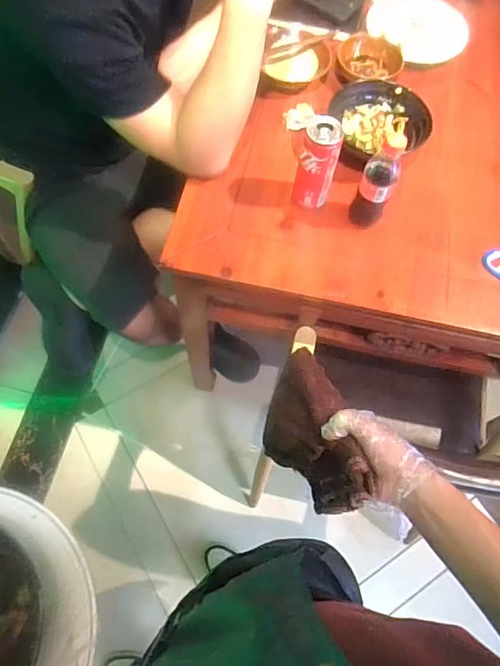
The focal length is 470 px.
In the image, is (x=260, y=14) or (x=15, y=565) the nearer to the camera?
(x=15, y=565)

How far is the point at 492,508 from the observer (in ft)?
4.287

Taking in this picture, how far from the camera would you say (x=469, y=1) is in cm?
99.1

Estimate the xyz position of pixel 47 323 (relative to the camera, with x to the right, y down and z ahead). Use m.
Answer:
(-0.471, -0.022, 1.105)

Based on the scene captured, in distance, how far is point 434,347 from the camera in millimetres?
827

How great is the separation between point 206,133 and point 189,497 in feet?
3.095

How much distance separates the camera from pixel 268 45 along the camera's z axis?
0.871m

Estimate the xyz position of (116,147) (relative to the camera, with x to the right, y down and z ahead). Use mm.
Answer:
(-269, -374, 956)

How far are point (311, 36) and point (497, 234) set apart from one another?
0.494 metres

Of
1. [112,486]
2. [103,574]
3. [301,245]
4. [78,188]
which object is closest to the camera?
[301,245]

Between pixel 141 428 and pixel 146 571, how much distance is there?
376 millimetres

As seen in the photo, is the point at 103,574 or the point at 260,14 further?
the point at 103,574

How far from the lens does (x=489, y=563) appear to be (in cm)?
40.1

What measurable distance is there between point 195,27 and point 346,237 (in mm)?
477

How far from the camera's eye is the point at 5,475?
4.234 ft

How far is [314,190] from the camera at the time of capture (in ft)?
2.463

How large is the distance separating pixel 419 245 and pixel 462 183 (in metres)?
0.165

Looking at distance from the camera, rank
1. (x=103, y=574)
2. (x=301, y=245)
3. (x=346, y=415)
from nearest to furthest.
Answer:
1. (x=346, y=415)
2. (x=301, y=245)
3. (x=103, y=574)

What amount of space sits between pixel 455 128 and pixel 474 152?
58 millimetres

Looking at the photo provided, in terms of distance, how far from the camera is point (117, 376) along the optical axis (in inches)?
55.17

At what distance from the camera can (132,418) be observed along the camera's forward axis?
1384 mm

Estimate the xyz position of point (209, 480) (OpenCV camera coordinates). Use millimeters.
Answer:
(-115, 421, 1355)
